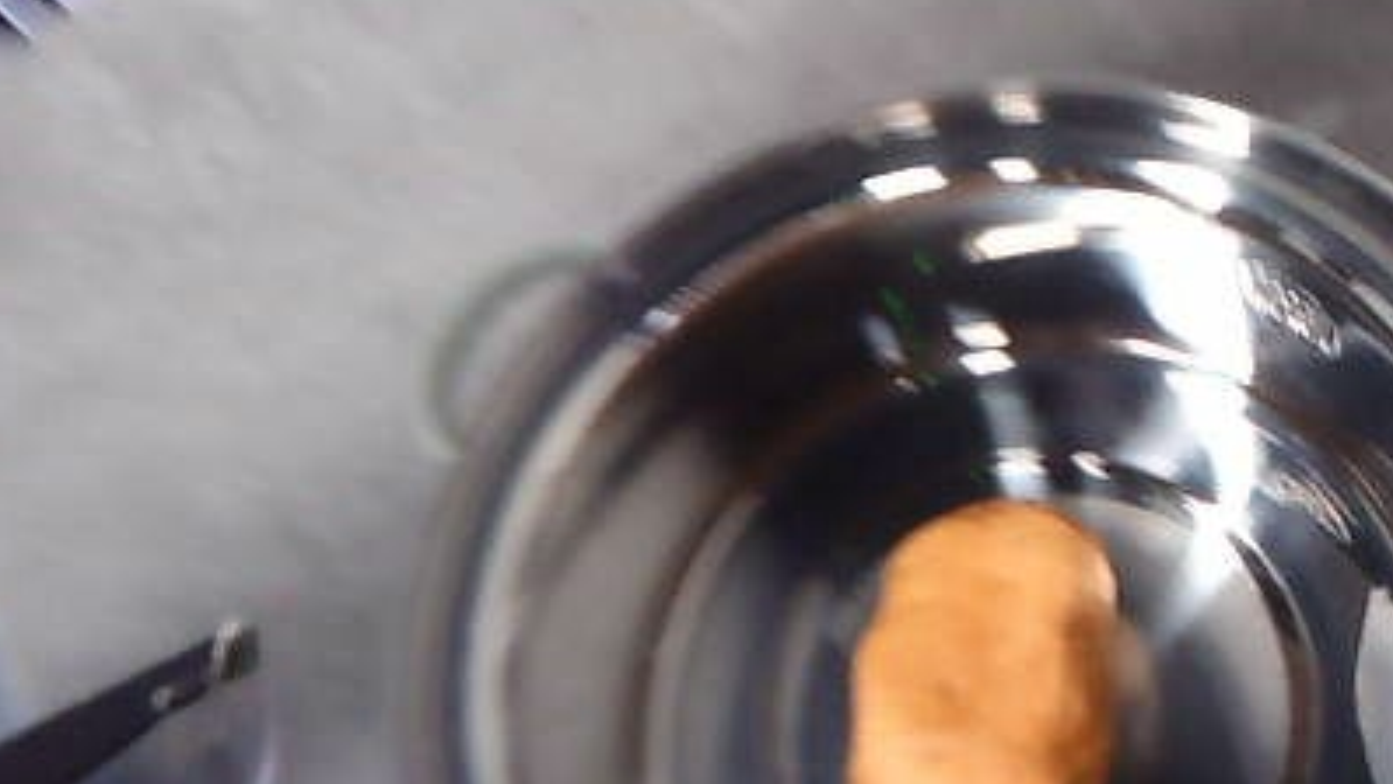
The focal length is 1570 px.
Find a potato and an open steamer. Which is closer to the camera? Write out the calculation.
Potato: at (985, 712), depth ≈ 32.5 cm
Open steamer: at (698, 407), depth ≈ 38.7 cm
Compare the depths: 32.5 < 38.7
Closer: potato
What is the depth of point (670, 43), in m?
0.588
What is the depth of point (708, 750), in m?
0.394
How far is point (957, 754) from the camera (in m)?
0.322
